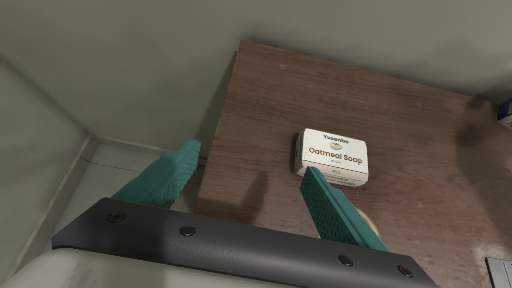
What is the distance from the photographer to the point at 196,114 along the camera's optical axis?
26.91 inches

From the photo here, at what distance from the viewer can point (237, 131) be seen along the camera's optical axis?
0.31m

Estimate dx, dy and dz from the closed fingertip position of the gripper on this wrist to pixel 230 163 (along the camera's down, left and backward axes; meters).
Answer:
(0.007, 0.031, -0.103)

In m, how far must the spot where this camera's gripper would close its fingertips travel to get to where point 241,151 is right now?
0.11

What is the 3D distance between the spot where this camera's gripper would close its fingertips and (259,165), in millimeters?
109

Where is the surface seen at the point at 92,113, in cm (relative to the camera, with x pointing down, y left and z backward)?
(-11.4, 61.2, -79.7)

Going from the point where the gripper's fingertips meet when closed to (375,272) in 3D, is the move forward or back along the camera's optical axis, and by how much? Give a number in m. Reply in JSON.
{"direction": "back", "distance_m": 0.119}

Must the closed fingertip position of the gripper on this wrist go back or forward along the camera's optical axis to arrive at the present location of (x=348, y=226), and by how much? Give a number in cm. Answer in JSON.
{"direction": "back", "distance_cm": 7.7}

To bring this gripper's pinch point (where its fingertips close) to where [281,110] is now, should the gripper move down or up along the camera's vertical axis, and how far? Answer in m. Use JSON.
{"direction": "up", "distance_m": 0.073}

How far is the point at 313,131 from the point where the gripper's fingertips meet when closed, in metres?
0.14

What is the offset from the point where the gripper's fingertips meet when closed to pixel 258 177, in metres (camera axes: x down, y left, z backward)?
(0.025, -0.007, -0.101)

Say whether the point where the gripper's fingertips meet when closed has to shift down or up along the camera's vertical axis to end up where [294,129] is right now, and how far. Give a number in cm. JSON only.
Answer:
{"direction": "up", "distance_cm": 4.2}

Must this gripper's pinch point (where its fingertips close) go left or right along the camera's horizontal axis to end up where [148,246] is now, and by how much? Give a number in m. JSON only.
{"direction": "left", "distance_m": 0.024}

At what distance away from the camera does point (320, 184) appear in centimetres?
15.2

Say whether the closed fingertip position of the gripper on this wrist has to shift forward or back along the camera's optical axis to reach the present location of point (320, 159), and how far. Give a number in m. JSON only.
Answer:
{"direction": "forward", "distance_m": 0.089}

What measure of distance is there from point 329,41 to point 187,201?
35.62 inches

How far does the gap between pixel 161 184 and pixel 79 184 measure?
3.819 feet

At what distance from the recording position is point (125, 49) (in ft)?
1.57

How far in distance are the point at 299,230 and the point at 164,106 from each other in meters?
0.58

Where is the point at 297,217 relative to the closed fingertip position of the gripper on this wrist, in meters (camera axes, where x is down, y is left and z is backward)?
(0.074, -0.056, -0.088)
